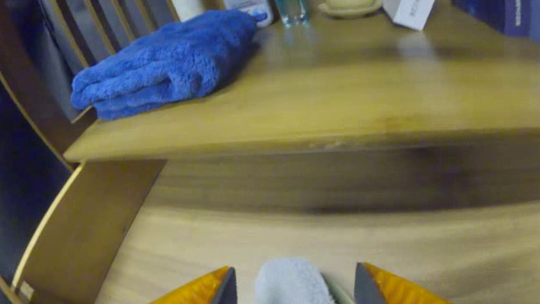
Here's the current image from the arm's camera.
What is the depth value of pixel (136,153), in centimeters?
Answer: Looks like 20.1 centimeters.
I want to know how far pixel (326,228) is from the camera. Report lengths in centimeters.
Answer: Around 22.9 centimeters.
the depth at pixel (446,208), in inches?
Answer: 8.1 inches, roughly.
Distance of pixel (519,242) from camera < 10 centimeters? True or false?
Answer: false
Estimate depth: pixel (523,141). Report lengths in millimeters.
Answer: 111 millimeters or so.
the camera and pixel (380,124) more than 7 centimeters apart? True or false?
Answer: true
